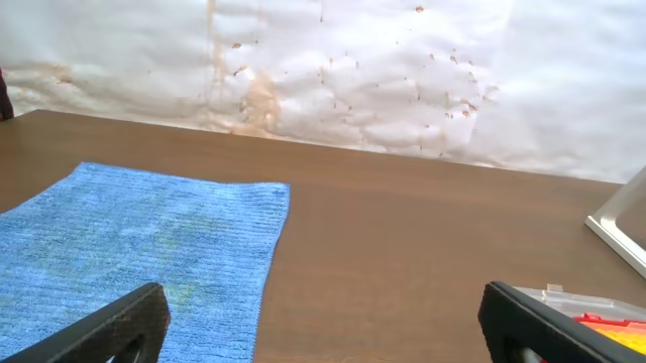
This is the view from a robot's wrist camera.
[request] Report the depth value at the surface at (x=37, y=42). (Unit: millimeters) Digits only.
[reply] 575
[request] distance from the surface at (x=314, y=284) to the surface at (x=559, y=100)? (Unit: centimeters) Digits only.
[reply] 55.6
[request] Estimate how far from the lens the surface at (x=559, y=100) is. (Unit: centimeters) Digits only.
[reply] 57.3
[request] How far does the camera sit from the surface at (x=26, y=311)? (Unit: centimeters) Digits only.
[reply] 26.2
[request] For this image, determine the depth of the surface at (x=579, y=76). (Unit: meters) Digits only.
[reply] 0.555
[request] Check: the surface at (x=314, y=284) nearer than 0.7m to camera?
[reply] Yes.
